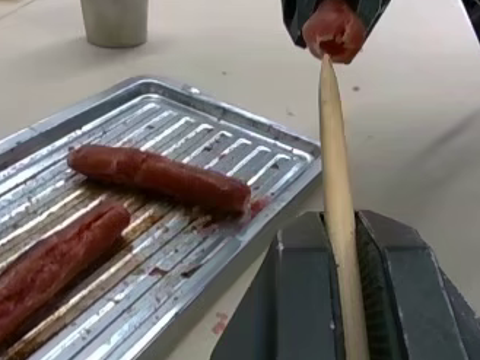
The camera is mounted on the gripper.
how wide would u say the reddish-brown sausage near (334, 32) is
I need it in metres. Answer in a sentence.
Width-wise, the reddish-brown sausage near (334, 32) comes in at 0.018 m.
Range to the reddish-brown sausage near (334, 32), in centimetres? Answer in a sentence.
The reddish-brown sausage near (334, 32) has a depth from the camera of 16.5 cm.
